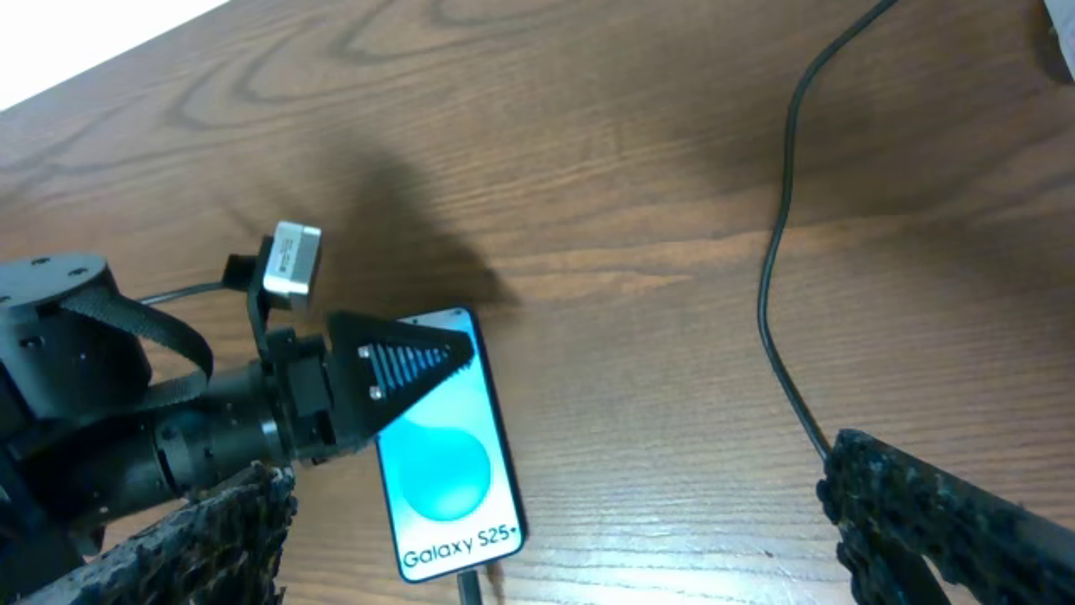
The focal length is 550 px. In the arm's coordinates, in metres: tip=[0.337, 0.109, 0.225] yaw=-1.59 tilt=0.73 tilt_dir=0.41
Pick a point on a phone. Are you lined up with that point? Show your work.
Phone: at (457, 521)
Spot straight below the gripper: (680, 449)
Offset right in the image ≈ -0.137 m
Offset up in the image ≈ -0.046 m
Image right, in the arm's axes = (cos(yaw), sin(yaw)) = (cos(-1.59), sin(-1.59)) = (-0.019, -1.000)
Image up, in the arm's axes = (-sin(yaw), cos(yaw)) = (1.000, -0.019)
Move = offset right × image right + offset up × image up = -0.137 × (-0.019, -1.000) + (-0.046) × (1.000, -0.019) = (-0.043, 0.138) m
New position = tip + move = (0.337, 0.109) + (-0.043, 0.138) = (0.294, 0.247) m
Length of the move = √((-0.043)² + 0.138²) = 0.145 m
Lined up (within 0.02 m)? 0.145 ≥ 0.02, so no
